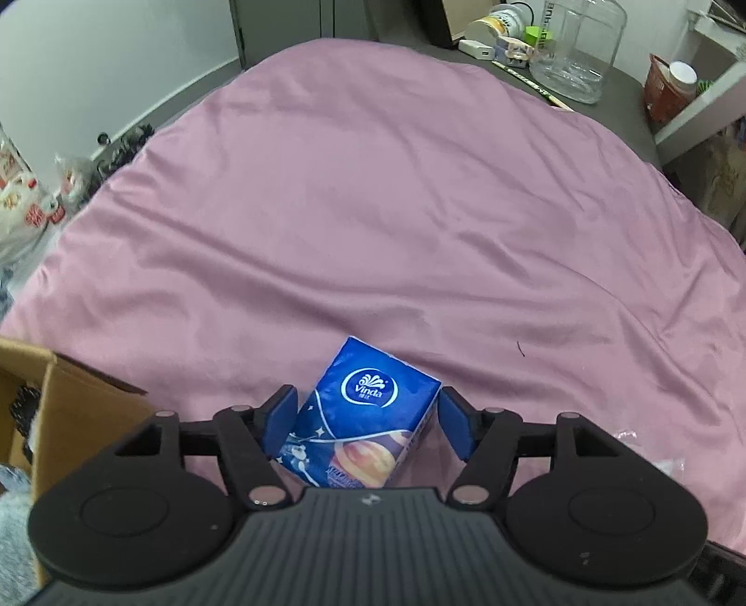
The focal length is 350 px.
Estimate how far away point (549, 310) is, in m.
0.180
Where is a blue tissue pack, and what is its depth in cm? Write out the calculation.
Position in the image: (361, 419)
Endpoints: (310, 393), (406, 452)
Span in pixels = √((406 − 310)² + (452 − 393)²) = 113 px
Actual span ≈ 4.9 cm
Distance from the camera = focal length × actual span ÷ span in pixels = 350 × 4.9 ÷ 113 = 15.2 cm
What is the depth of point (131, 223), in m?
0.205
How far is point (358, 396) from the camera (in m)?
0.148
